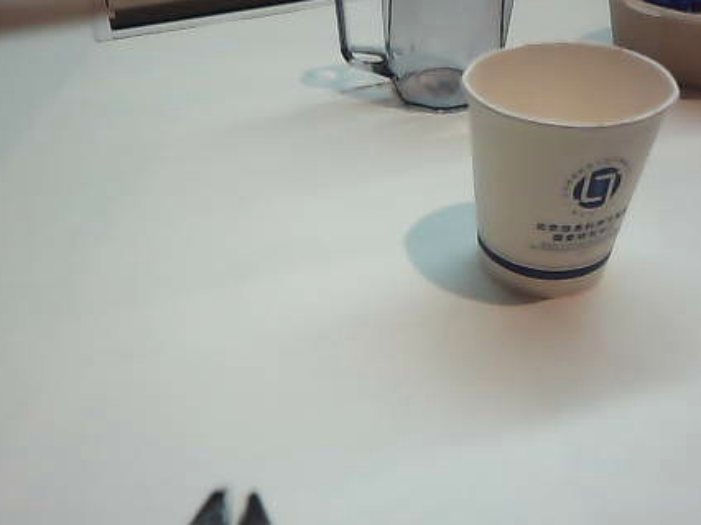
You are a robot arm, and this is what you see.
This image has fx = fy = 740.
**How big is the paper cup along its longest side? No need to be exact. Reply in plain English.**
0.10m or so.

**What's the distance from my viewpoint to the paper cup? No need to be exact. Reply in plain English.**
0.27m.

